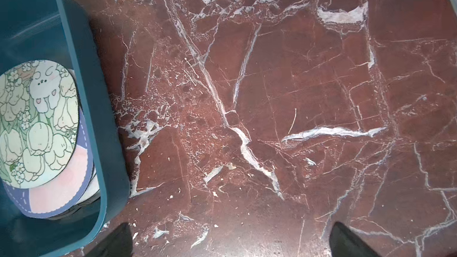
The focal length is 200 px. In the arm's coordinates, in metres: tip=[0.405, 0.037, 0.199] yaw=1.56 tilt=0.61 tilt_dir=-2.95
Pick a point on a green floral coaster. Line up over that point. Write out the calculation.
Green floral coaster: at (32, 104)
Going straight down, the gripper lands at: (248, 177)
Gap right in the image: about -0.314 m
Gap up in the image: about 0.095 m
Image right, in the arm's axes = (cos(yaw), sin(yaw)) = (cos(1.56), sin(1.56)) = (0.011, 1.000)
Image up, in the arm's axes = (-sin(yaw), cos(yaw)) = (-1.000, 0.011)
Move = gap right * image right + gap up * image up = -0.314 * (0.011, 1.000) + 0.095 * (-1.000, 0.011) = (-0.098, -0.313) m
Goal = tip + move = (0.405, 0.037) + (-0.098, -0.313) = (0.307, -0.276) m
Distance to move = sqrt((-0.098)^2 + (-0.313)^2) = 0.328 m
Lined up already (within 0.02 m)? 0.328 >= 0.02, so no
